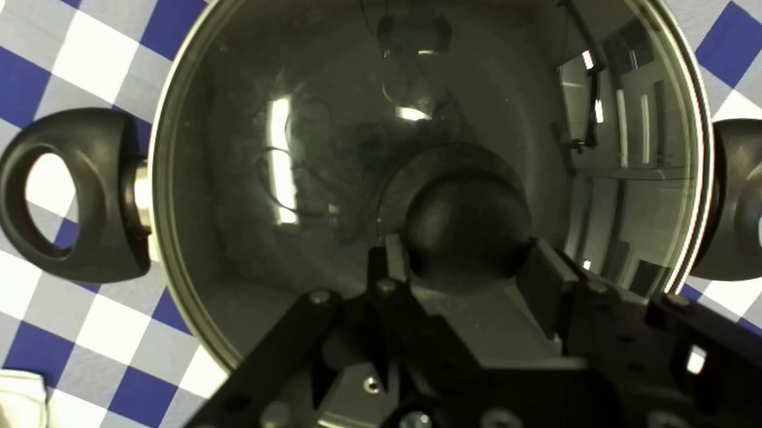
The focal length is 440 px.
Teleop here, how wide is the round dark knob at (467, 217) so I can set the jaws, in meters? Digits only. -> 0.047
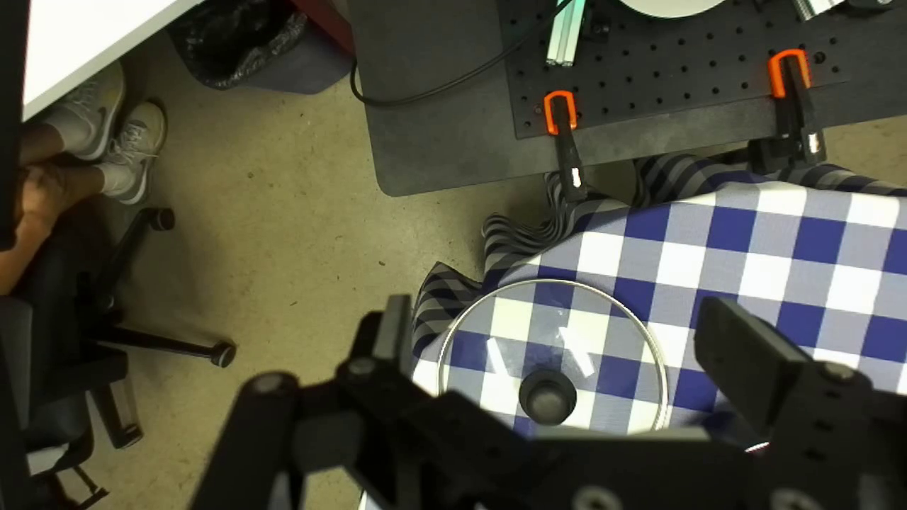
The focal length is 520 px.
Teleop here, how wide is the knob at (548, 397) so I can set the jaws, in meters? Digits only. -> 0.062
